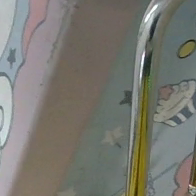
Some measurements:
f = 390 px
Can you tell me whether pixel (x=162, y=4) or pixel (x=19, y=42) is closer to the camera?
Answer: pixel (x=162, y=4)
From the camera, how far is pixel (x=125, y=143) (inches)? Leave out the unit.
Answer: 4.5
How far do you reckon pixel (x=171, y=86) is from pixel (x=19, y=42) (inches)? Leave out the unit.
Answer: 1.7
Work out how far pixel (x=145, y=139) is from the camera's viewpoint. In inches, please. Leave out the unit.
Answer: 2.8
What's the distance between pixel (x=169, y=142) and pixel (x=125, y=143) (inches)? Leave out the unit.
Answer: 0.7
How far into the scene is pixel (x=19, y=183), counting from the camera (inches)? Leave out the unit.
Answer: 4.1
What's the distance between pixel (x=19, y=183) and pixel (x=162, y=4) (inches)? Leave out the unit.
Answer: 2.5
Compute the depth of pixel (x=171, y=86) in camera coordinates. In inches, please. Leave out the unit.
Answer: 4.4
